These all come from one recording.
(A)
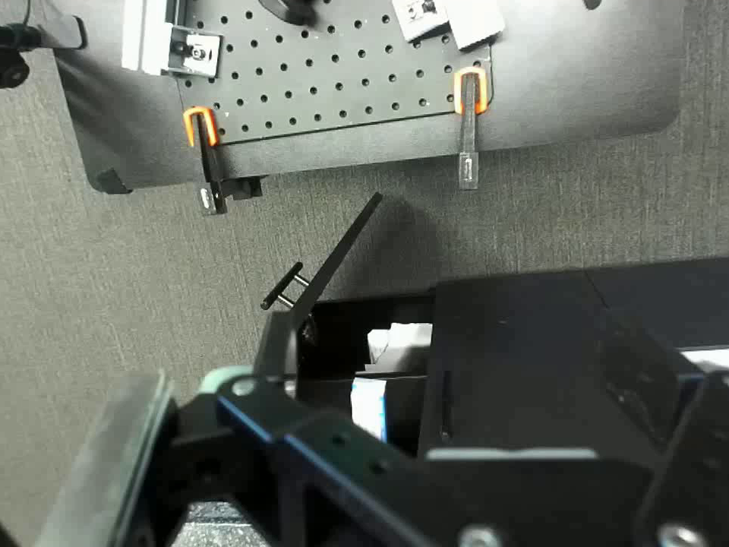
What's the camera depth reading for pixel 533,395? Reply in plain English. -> About 78.9 cm from the camera.
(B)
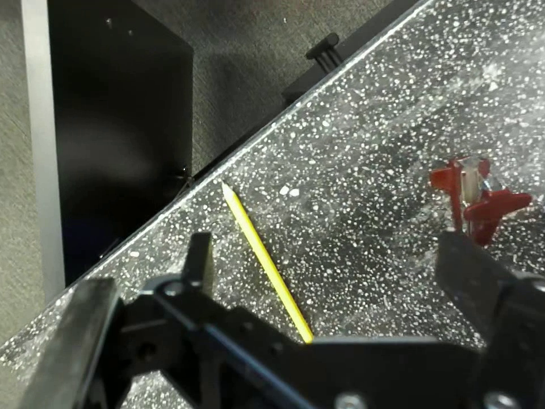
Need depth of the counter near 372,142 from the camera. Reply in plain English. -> 28.2 cm from the camera.
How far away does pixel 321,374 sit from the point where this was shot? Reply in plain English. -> 7.9 cm, roughly.
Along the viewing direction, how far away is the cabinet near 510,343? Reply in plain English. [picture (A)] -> 95.1 cm or so.
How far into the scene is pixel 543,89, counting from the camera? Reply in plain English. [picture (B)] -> Somewhere near 27.5 cm.
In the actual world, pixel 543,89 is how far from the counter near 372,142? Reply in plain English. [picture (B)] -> Straight line: 11.2 cm.
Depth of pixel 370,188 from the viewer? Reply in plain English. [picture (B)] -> Its depth is about 29.0 cm.
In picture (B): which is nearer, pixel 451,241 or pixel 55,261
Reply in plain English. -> pixel 451,241
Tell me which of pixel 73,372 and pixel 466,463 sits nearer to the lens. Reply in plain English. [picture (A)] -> It's pixel 466,463.
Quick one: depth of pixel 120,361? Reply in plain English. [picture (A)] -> Roughly 163.4 cm.
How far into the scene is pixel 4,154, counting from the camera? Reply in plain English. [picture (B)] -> 112.7 cm.
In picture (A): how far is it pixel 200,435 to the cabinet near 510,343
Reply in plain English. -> 90.3 cm or so.
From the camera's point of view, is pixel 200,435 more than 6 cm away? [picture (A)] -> Yes.
